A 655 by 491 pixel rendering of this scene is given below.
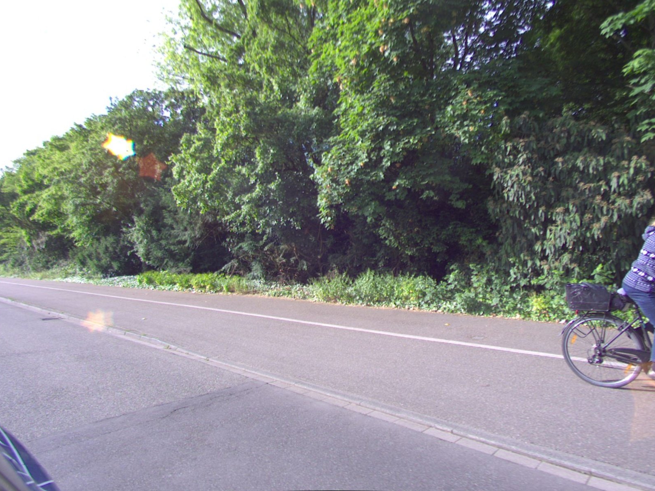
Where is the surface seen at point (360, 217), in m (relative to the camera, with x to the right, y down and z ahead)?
(0.90, -0.71, 10.86)

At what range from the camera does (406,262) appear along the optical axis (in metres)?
10.4

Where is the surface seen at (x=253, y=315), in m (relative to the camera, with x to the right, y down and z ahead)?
(-1.86, 1.72, 10.35)

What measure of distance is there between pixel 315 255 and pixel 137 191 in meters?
14.6

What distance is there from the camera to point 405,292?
32.0 ft

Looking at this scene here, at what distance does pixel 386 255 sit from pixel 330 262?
3.93m

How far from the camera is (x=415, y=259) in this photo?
34.7 feet

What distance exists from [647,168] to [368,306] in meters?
5.97

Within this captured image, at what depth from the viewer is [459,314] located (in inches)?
314

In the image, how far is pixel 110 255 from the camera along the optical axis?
23.6m

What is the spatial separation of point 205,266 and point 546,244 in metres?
15.6

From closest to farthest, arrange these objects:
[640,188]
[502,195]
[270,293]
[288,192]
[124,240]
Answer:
[640,188]
[502,195]
[288,192]
[270,293]
[124,240]

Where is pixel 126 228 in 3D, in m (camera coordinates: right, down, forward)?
(-11.83, -0.99, 24.29)

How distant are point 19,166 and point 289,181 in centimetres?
4384

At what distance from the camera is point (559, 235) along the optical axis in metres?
7.75

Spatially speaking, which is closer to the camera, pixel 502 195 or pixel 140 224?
pixel 502 195

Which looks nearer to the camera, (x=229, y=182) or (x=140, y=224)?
(x=229, y=182)

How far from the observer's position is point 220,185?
13.2m

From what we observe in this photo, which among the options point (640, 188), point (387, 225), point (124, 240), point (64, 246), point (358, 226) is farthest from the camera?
point (64, 246)

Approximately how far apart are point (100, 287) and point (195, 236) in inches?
386

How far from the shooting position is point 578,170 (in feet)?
23.8

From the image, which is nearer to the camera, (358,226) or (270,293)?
(358,226)

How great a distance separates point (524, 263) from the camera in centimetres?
805
